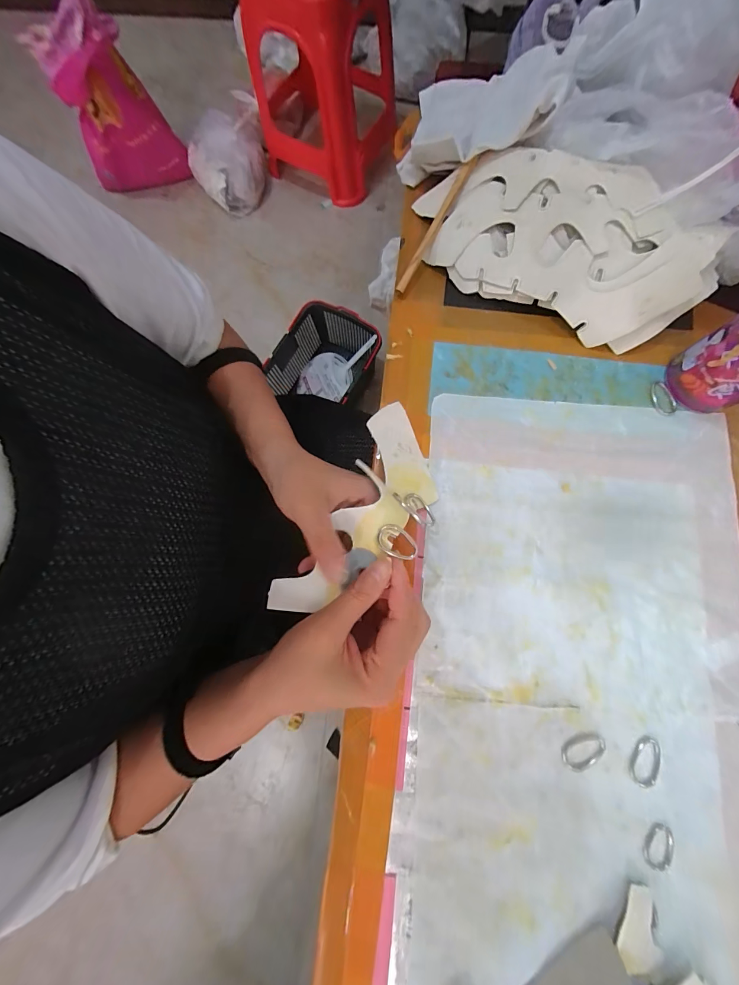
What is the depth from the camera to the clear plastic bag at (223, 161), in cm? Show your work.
Edges: (231, 93), (252, 213)
Physical span across the line of sight ≈ 42.8 cm
Span in pixels = √((252 − 231)² + (213 − 93)²) = 122 px
Focal length ≈ 360 px
Distance = focal length × physical span ÷ span in pixels = 360 × 42.8 ÷ 122 = 126.3 cm
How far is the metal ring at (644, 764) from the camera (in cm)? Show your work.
Edges: (651, 736), (639, 785)
Physical span across the line of sight ≈ 3.8 cm
Span in pixels = √((651 − 639)² + (785 − 736)²) = 50 px
Distance = focal length × physical span ÷ span in pixels = 360 × 3.8 ÷ 50 = 27.4 cm
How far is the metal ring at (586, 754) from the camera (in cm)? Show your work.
Edges: (560, 749), (605, 749)
Physical span across the line of sight ≈ 3.4 cm
Span in pixels = 605 − 560 = 45 px
Distance = focal length × physical span ÷ span in pixels = 360 × 3.4 ÷ 45 = 27.2 cm
